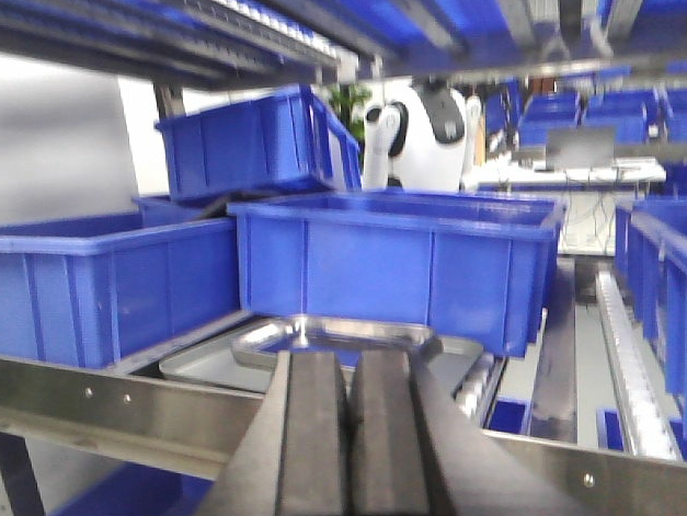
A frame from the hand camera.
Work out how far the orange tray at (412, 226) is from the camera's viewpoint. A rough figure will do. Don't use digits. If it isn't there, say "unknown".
unknown
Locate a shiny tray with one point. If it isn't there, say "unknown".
(335, 334)
